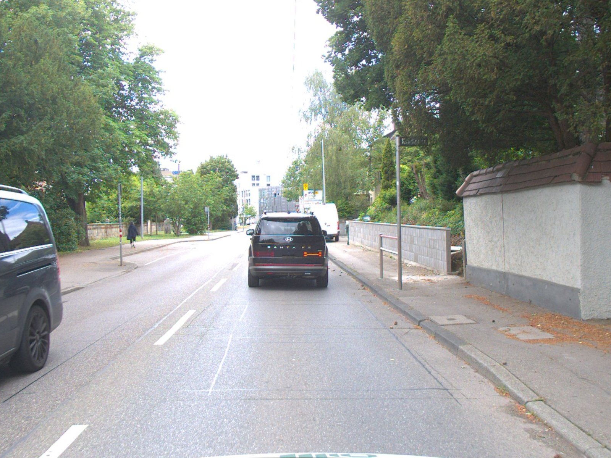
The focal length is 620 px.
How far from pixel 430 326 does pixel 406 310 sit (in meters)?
1.55

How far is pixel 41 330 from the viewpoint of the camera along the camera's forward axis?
658 centimetres

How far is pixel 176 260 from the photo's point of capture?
953 inches

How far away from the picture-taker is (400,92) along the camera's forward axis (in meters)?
9.19

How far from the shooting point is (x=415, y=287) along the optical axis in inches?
487

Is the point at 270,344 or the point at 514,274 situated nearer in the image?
the point at 270,344

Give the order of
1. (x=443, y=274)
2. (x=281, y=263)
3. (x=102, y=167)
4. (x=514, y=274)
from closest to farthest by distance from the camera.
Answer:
(x=514, y=274)
(x=281, y=263)
(x=443, y=274)
(x=102, y=167)

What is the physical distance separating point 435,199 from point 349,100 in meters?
6.69

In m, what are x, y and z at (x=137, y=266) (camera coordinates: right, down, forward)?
(-5.96, 1.26, 21.74)

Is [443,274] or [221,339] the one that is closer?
[221,339]

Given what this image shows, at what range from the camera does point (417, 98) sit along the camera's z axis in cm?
919

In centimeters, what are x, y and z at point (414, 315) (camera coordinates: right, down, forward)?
(168, 128, 959)

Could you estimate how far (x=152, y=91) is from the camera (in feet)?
134

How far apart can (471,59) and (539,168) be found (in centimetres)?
320

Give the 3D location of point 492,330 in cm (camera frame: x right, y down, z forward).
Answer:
(227, 117, 751)

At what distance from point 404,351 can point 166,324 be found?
3.48m

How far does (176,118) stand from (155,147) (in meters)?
2.40

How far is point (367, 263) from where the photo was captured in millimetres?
19477

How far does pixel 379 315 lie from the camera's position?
9.58 m

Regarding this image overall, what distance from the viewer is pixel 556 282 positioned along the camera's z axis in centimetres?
915

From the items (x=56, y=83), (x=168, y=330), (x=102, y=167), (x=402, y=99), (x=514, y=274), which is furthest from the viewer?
(x=102, y=167)

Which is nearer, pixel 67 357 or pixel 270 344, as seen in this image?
pixel 67 357

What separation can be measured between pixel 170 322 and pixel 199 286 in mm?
4849
